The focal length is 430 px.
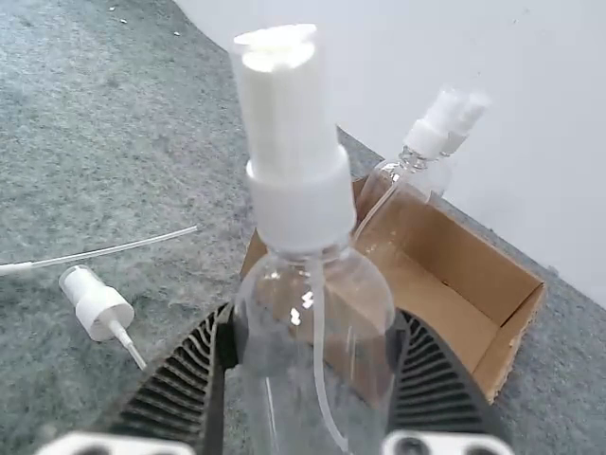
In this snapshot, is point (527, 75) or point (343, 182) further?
point (527, 75)

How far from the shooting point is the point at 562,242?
410 mm

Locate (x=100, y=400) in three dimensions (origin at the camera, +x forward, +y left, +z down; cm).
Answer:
(19.5, 9.6, 7.8)

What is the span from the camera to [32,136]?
12.55 inches

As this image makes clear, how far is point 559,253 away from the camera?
414 mm

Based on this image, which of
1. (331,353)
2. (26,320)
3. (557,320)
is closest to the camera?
(331,353)

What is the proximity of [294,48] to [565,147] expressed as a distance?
1.318 feet

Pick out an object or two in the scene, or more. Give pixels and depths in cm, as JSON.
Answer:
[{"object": "long thin tube", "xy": [115, 248], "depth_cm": 25.7}]

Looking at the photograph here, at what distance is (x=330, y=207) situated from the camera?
0.09m

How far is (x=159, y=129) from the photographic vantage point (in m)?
0.38

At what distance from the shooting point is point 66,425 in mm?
182

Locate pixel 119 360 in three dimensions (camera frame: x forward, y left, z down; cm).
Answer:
(21.0, 9.4, 6.5)

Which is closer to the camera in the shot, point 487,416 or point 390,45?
point 487,416

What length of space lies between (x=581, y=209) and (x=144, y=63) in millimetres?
471

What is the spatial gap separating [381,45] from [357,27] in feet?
0.12

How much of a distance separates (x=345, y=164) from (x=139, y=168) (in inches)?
10.92

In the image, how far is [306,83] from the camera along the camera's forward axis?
77 millimetres

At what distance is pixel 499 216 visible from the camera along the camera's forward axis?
0.45 metres
